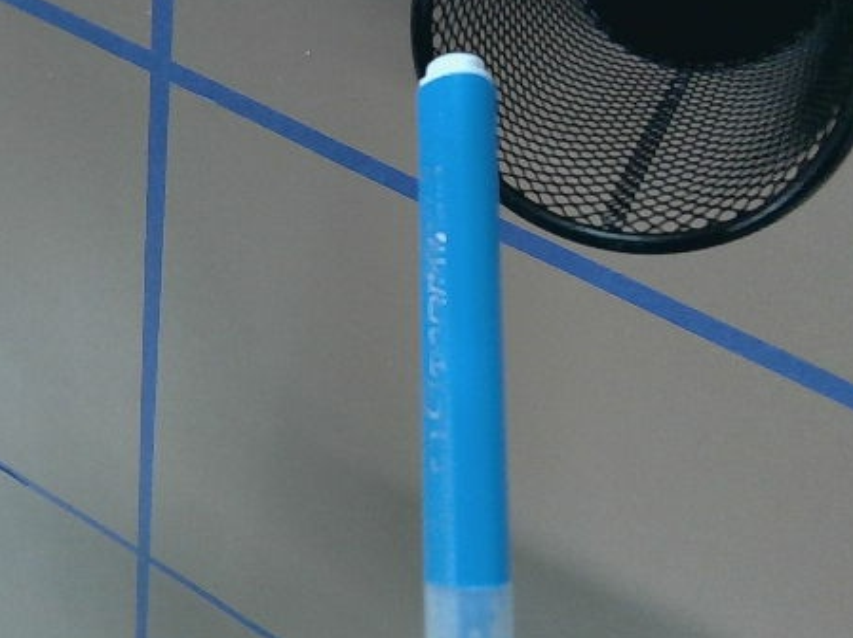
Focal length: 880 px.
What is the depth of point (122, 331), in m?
0.481
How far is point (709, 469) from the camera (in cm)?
34.4
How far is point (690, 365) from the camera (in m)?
0.322
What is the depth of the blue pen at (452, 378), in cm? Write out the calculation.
True size ≈ 1.4 cm
Edges: (423, 380), (503, 377)
Size in the image = √((503 - 423)² + (380 - 377)²) = 80 px
Depth = focal length · true size / size in the image = 880 · 1.4 / 80 = 15.4 cm
